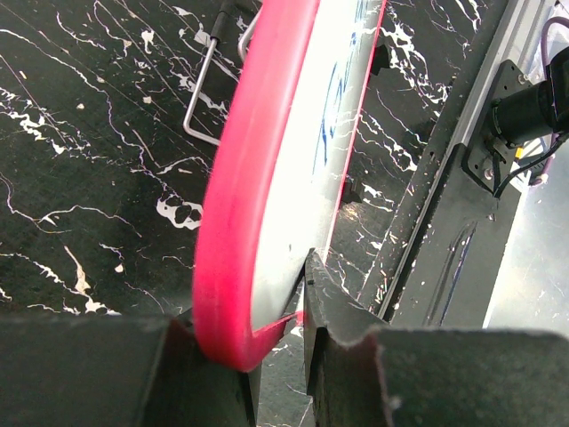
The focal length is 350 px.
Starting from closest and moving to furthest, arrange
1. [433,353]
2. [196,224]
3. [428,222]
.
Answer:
[433,353]
[196,224]
[428,222]

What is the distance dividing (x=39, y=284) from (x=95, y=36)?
193mm

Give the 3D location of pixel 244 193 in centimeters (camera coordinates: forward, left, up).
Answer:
(6.2, 0.7, 0.4)

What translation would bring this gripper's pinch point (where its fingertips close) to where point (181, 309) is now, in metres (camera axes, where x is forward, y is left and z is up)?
(0.120, 0.079, -0.053)

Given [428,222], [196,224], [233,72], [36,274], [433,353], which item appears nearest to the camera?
[433,353]

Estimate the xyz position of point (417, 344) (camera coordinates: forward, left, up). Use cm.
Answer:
(3.3, -1.3, -1.2)

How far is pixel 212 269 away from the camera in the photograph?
0.06 metres

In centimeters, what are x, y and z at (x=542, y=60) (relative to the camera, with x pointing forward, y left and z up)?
(52.6, -39.5, 23.9)

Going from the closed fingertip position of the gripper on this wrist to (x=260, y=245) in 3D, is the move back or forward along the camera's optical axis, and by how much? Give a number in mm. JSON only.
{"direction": "back", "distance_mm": 83}

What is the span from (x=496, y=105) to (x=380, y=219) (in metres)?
0.24

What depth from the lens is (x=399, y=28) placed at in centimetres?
41.3

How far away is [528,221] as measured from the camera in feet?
1.50

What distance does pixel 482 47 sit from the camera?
0.48m

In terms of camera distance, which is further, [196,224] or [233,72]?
[233,72]

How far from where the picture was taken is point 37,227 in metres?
0.24

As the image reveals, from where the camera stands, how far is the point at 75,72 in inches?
10.29

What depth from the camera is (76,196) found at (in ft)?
0.82

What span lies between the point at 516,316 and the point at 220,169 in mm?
483

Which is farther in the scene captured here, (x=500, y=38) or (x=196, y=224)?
(x=500, y=38)

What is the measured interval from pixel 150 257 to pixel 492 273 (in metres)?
0.39

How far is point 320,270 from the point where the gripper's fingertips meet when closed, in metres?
0.03

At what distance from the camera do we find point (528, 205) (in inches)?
18.23

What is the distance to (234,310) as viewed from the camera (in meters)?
0.06

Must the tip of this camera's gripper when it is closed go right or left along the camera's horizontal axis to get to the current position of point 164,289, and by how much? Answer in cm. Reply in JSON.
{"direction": "left", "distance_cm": 9.1}

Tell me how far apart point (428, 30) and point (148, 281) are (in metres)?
0.44

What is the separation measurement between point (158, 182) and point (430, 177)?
306 millimetres

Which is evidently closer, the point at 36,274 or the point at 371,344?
the point at 371,344
